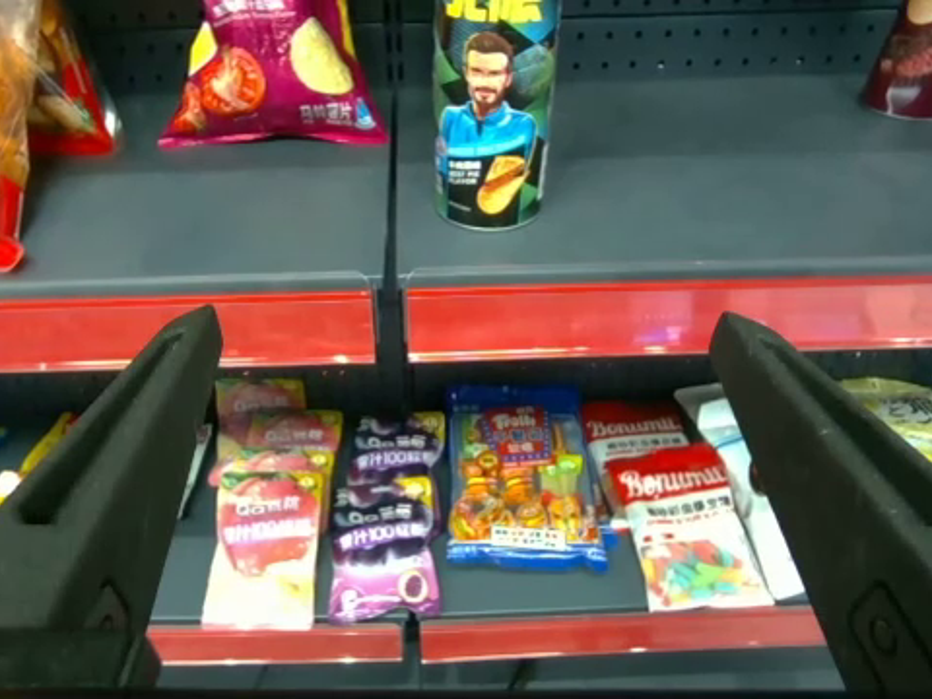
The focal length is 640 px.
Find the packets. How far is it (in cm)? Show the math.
Pixel: (521, 476)
Endpoints: (451, 478), (593, 478)
Span in the image = 593 - 451 = 142 px
True span ~ 15.6 cm
Distance = focal length * true span / span in the image = 640 * 15.6 / 142 = 70.3 cm
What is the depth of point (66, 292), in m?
0.34
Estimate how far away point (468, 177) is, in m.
0.36
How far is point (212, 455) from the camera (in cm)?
75.9
